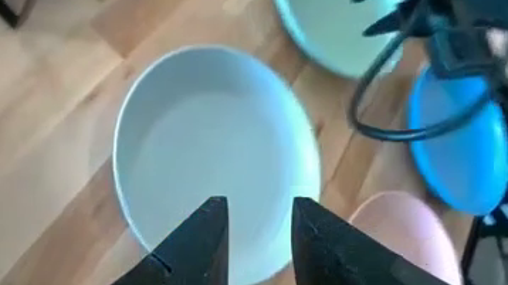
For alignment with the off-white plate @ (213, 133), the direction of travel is left.
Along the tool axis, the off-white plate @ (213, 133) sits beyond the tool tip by 28 cm.
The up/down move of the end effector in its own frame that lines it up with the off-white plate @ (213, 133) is 8 cm down.
